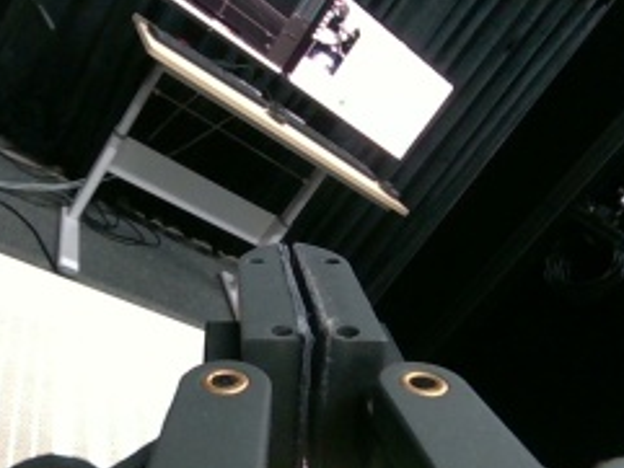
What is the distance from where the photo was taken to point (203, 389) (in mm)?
67

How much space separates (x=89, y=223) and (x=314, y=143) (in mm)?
891

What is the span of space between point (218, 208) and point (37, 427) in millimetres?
1824

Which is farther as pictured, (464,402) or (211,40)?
(211,40)

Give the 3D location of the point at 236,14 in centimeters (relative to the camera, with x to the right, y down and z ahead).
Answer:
(-24.5, -70.7, 180.4)

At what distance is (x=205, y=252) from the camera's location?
2.532 metres

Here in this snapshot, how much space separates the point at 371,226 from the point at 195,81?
1406mm

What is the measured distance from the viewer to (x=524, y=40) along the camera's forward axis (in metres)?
2.583

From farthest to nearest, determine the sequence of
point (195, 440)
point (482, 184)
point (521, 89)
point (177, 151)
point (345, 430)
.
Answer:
point (521, 89) → point (177, 151) → point (482, 184) → point (345, 430) → point (195, 440)

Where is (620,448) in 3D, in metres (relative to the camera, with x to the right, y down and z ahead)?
(0.753, 0.533, 1.475)

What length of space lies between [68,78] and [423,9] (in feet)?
4.665

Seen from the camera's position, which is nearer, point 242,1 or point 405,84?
point 242,1

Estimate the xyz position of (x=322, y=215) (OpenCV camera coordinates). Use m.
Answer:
(0.038, -0.081, 2.585)

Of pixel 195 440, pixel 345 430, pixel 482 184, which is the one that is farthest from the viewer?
pixel 482 184

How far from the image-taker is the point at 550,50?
265.1 cm

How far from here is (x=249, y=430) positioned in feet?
0.199

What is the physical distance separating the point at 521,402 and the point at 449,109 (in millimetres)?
1381

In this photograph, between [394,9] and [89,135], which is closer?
[89,135]

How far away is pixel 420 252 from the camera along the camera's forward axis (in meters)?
1.703

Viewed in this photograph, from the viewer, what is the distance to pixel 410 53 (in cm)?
208.6

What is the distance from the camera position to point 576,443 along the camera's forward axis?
1552 mm

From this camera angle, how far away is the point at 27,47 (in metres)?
1.866

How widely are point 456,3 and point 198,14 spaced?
116.5cm
